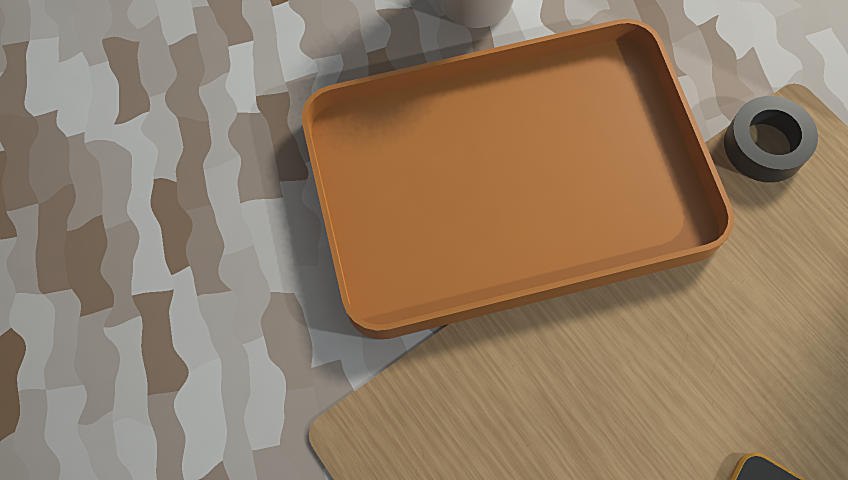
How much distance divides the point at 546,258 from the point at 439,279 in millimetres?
66

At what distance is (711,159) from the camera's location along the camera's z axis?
0.51 metres

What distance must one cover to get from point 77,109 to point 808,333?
1.585ft

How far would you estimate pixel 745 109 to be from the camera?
0.52 meters

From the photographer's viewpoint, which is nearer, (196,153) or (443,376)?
(443,376)

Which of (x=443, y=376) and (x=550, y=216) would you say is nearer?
(x=443, y=376)

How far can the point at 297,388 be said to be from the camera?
0.49 metres

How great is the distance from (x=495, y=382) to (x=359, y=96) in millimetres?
206

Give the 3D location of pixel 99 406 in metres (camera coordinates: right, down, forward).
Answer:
(-0.189, 0.097, 0.485)

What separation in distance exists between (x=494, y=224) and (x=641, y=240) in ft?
0.29

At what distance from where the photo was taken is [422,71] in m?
0.54

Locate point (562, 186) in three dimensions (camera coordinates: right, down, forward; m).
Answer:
(0.087, -0.034, 0.523)

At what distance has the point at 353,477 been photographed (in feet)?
1.53

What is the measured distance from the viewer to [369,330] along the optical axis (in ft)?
1.57

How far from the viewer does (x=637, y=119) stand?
53.9 cm

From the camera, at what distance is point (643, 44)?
0.56 meters

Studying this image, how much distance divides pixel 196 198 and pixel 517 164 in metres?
0.20

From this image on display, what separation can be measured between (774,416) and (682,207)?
13.4 cm

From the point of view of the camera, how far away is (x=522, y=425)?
0.47 m

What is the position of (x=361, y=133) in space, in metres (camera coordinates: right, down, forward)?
(-0.040, -0.069, 0.540)

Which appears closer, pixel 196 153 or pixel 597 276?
pixel 597 276
